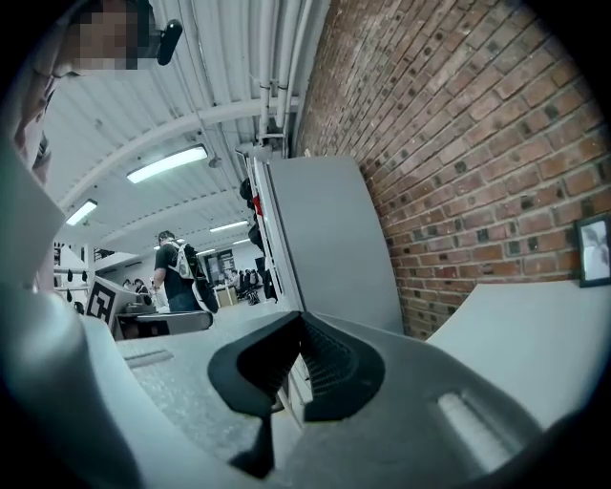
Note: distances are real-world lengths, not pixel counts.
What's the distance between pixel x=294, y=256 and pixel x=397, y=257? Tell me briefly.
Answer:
Approximately 21.9 in.
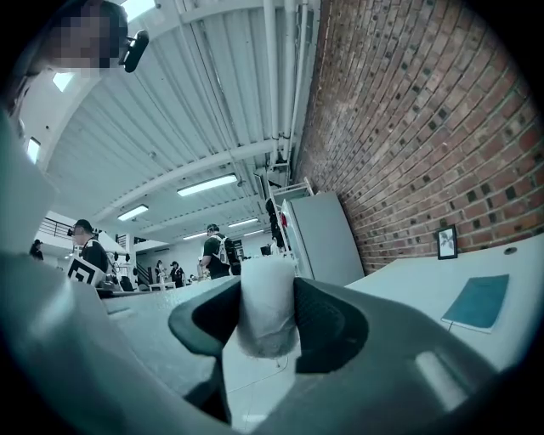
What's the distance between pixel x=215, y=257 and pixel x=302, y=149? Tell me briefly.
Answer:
Approximately 85.3 in.
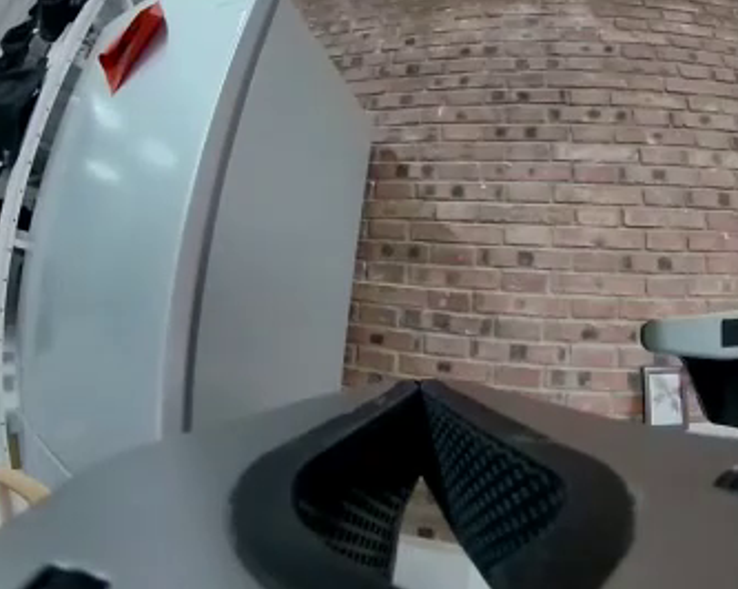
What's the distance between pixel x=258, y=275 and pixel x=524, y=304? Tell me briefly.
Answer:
Approximately 24.0 in.
